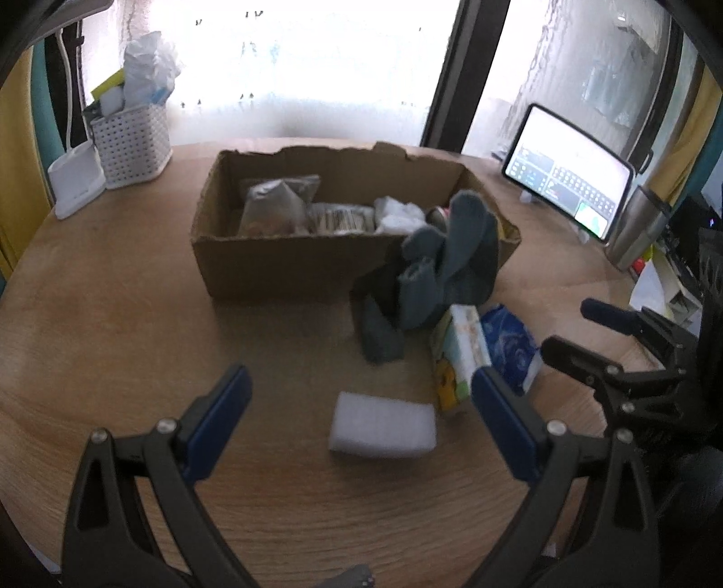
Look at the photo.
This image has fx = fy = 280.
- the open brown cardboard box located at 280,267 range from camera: 0.174 m
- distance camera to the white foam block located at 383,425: 0.132 m
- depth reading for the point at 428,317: 0.182 m
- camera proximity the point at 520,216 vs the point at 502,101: The point at 520,216
